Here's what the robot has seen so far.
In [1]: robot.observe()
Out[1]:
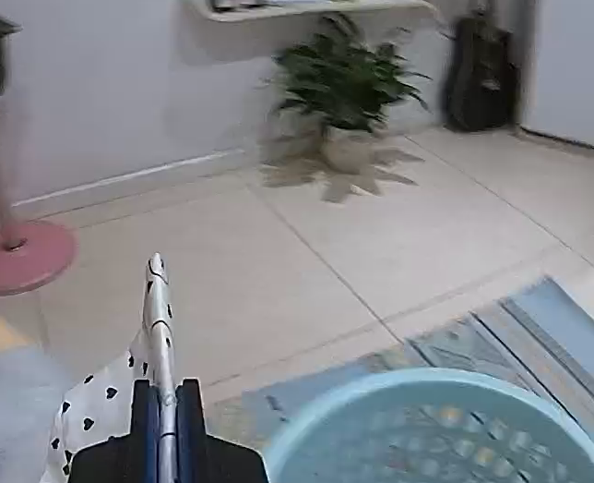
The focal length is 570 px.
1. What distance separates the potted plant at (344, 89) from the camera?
The potted plant at (344, 89) lies at roughly 1.82 m from the camera.
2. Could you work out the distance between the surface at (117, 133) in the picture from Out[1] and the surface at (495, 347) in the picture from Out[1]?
Measured point to point, the surface at (117, 133) in the picture from Out[1] and the surface at (495, 347) in the picture from Out[1] are 1.39 m apart.
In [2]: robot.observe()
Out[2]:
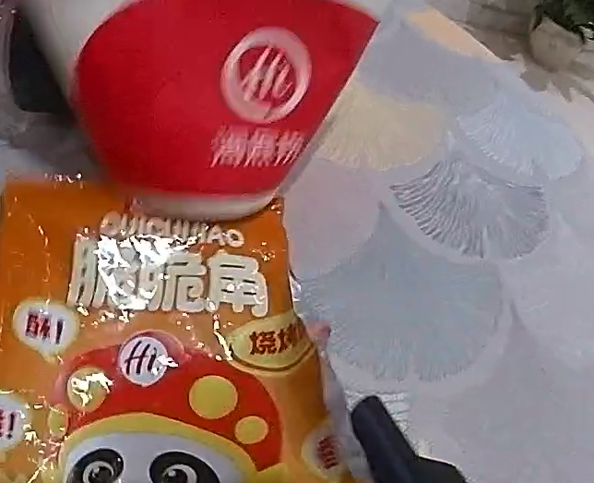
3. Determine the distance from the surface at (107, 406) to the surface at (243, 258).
The straight-line distance between the surface at (107, 406) and the surface at (243, 258) is 0.05 m.
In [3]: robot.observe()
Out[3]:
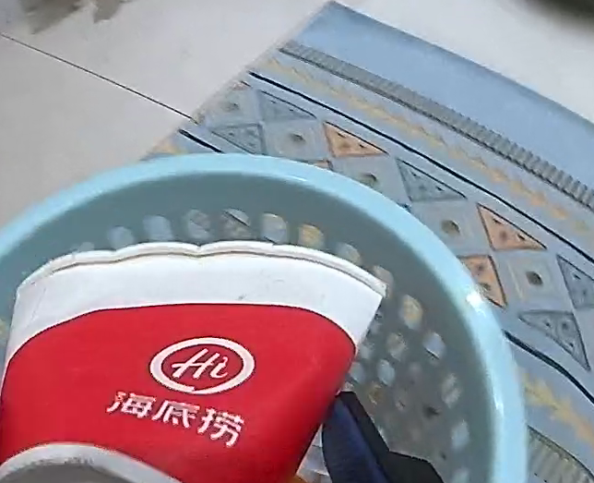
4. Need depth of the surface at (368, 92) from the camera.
Judging by eye, the surface at (368, 92) is 0.66 m from the camera.
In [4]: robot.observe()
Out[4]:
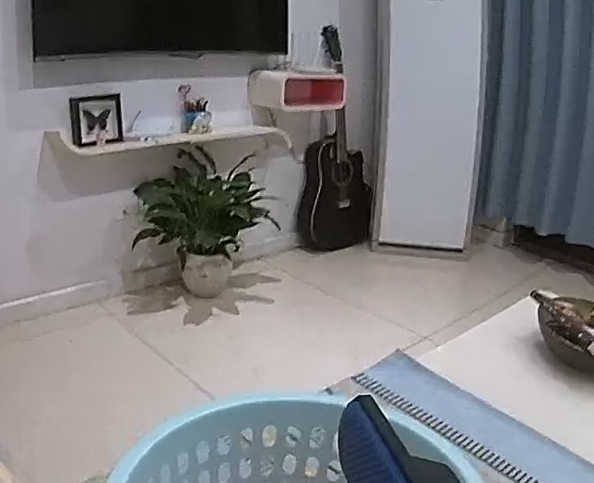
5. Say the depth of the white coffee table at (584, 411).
From the lens, the white coffee table at (584, 411) is about 0.86 m away.
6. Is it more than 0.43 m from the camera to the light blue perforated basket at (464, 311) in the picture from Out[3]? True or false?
False.
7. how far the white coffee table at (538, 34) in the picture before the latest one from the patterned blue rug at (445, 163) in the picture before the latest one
Between the white coffee table at (538, 34) in the picture before the latest one and the patterned blue rug at (445, 163) in the picture before the latest one, the distance is 0.31 m.
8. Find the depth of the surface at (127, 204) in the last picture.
The range from the camera to the surface at (127, 204) in the last picture is 1.99 m.
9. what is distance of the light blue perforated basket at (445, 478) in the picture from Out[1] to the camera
The estimated depth of the light blue perforated basket at (445, 478) in the picture from Out[1] from the camera is 0.44 m.
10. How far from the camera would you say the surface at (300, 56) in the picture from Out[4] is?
The range from the camera to the surface at (300, 56) in the picture from Out[4] is 2.39 m.
